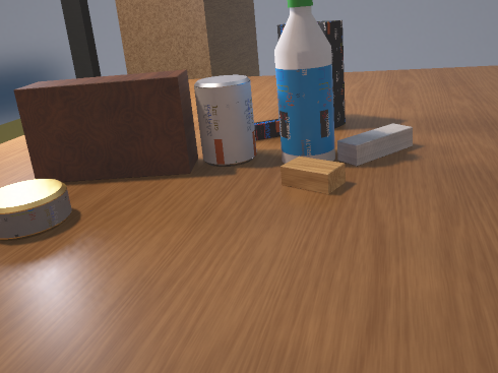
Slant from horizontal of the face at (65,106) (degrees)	90
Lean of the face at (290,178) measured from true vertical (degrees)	0
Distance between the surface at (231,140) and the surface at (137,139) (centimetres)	12
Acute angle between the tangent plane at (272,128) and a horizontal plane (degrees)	89
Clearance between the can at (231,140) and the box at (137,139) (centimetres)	1
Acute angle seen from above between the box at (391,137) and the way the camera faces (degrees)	58
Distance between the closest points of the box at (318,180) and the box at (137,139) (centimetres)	13
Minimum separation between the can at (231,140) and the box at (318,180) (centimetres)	8
